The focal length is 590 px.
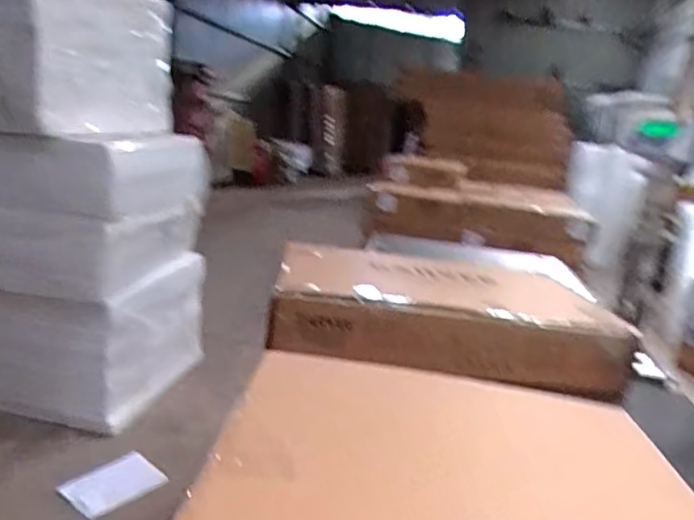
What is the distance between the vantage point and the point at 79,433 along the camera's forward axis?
2380 mm

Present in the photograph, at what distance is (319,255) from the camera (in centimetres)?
186.7

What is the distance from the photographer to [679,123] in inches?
82.38

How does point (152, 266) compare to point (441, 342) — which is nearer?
point (441, 342)

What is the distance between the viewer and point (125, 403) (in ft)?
7.927

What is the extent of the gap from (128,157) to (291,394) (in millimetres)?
1903

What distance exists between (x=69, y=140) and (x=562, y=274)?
2161 mm

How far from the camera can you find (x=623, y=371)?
141.5 cm

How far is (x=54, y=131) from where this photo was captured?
1963 mm

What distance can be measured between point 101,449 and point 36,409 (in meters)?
0.444

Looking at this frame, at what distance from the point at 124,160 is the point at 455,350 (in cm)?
174.5

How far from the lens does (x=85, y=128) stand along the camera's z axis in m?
2.102

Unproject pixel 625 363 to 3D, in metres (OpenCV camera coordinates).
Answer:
(0.659, 0.246, 1.393)

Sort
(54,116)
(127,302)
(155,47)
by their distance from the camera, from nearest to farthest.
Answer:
(54,116)
(127,302)
(155,47)

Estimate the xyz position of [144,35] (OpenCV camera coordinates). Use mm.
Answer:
(-861, -953, 2502)

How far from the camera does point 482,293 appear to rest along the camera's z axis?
5.525 ft

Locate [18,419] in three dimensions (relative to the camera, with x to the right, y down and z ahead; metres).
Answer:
(-1.369, 0.663, 2.446)

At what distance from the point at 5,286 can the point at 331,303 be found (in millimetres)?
1527

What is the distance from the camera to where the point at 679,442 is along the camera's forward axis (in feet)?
4.332

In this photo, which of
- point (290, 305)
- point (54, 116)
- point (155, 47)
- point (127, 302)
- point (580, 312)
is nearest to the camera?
point (290, 305)

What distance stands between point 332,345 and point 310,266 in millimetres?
530

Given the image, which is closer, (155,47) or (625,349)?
(625,349)

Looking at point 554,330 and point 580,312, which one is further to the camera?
point 580,312
